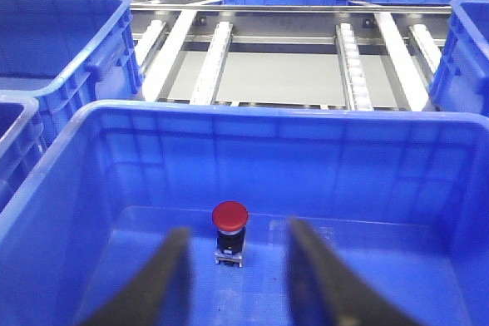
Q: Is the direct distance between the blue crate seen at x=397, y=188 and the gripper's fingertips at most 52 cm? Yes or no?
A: yes
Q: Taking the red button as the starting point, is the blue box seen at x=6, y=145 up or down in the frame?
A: up
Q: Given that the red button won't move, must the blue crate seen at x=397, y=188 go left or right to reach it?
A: left
